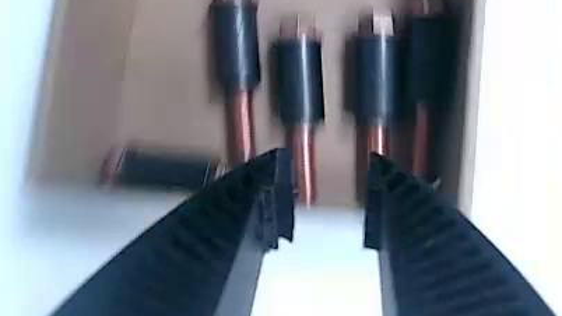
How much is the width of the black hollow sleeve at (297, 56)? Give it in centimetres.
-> 1.9 cm
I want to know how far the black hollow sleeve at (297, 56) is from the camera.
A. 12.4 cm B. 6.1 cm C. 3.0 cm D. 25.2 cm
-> D
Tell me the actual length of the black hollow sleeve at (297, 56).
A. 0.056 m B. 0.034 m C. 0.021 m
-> B
